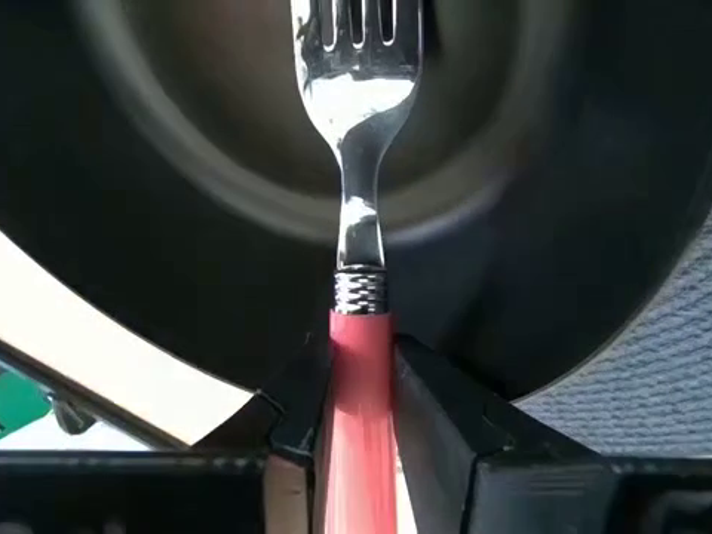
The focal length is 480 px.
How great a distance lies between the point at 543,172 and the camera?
10.4 cm

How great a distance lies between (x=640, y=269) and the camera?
0.073m

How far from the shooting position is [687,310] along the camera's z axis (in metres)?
0.135

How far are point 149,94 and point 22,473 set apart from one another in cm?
13.7

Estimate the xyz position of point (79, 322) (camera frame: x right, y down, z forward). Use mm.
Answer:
(-216, 43, 357)

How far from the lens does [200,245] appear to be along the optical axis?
15.3cm

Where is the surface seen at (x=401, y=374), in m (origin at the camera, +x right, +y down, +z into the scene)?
(0.008, 0.020, 0.090)

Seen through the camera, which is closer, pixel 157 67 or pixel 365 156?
pixel 365 156

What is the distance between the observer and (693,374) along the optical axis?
15.0 centimetres

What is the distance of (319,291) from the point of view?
0.499ft

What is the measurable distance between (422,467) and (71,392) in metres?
0.546

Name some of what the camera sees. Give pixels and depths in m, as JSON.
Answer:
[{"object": "red handle", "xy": [358, 370], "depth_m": 0.094}, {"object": "bowl", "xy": [138, 134], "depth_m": 0.146}]

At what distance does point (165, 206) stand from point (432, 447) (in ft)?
0.380

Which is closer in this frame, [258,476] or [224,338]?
[258,476]

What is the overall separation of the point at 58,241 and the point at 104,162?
2.8 cm

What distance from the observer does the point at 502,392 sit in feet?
0.309

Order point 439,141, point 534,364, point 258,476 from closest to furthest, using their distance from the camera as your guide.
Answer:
point 258,476 < point 534,364 < point 439,141

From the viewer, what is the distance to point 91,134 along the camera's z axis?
138 millimetres
